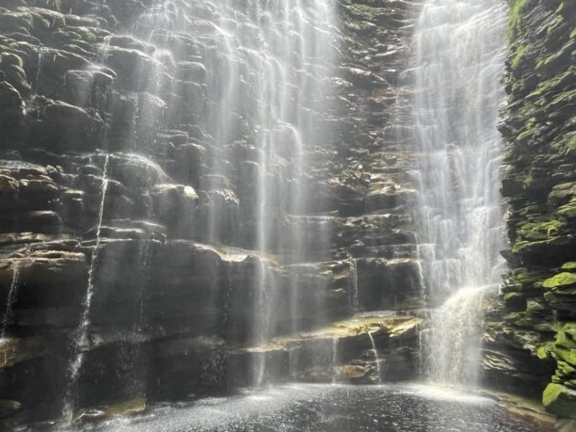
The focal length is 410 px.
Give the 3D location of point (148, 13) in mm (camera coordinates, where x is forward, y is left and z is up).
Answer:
(20980, 7423, 10625)

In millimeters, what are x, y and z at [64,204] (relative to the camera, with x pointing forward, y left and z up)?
(13987, 8098, 404)

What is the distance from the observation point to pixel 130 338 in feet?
48.5

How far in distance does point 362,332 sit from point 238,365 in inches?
233

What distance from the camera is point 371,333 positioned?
62.9ft

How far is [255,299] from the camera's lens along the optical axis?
19100 millimetres

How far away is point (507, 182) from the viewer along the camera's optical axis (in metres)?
17.0

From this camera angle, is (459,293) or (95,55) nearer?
(95,55)

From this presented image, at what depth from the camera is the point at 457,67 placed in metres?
28.8

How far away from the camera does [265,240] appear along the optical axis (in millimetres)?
21568

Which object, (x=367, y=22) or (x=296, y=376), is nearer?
(x=296, y=376)

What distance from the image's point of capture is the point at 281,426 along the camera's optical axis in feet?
38.2

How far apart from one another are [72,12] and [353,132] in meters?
17.6

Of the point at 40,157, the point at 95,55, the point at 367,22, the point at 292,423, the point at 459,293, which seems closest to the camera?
the point at 292,423

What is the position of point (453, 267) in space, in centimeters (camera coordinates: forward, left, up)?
(2133, -817, -262)

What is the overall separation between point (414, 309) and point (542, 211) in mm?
7648

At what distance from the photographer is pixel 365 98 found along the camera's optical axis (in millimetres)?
29428

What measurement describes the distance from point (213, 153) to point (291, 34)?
1294cm

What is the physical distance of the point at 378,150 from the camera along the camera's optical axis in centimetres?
2749

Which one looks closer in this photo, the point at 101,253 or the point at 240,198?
the point at 101,253

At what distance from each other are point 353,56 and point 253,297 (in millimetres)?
20505

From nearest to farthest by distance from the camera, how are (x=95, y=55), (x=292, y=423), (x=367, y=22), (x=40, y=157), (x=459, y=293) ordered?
(x=292, y=423), (x=40, y=157), (x=95, y=55), (x=459, y=293), (x=367, y=22)

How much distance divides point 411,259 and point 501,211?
483cm
